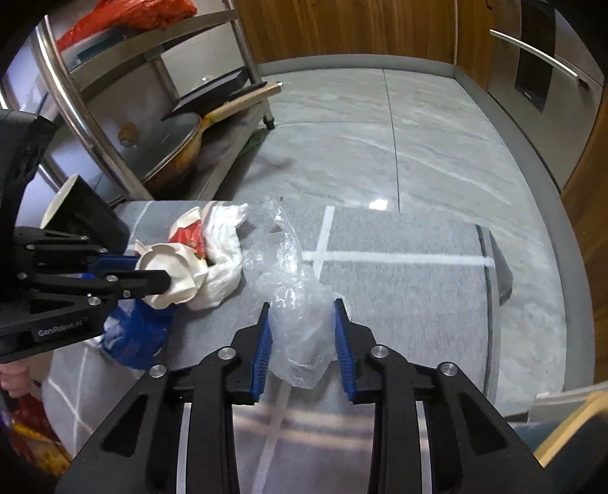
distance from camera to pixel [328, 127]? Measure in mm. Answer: 687 millimetres
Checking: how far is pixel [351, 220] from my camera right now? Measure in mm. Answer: 192 millimetres
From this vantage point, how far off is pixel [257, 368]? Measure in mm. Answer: 74 millimetres
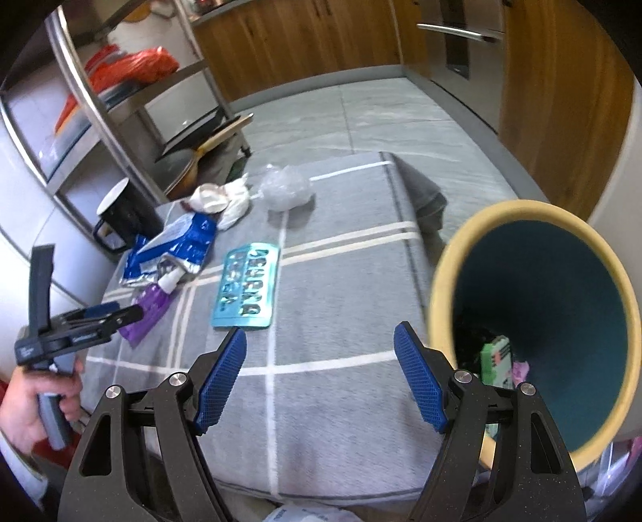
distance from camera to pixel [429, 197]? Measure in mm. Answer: 371 millimetres
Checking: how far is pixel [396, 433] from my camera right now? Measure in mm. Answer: 144 millimetres
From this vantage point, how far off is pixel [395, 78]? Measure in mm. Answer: 1201 millimetres
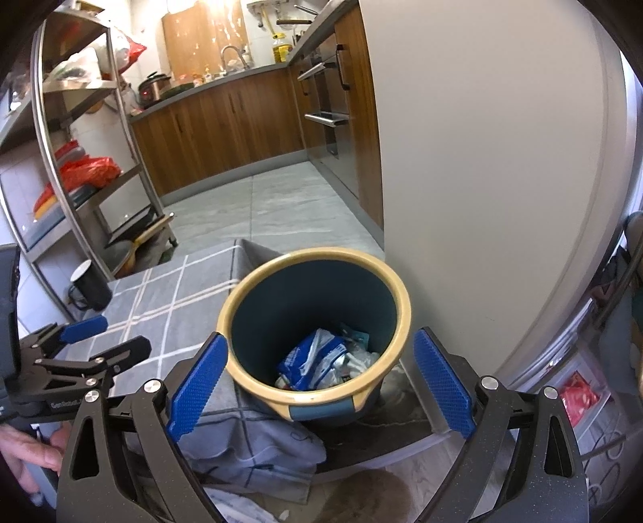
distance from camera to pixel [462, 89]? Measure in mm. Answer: 137 millimetres
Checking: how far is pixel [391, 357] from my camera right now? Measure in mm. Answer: 242 millimetres
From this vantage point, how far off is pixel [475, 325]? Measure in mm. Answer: 218 millimetres
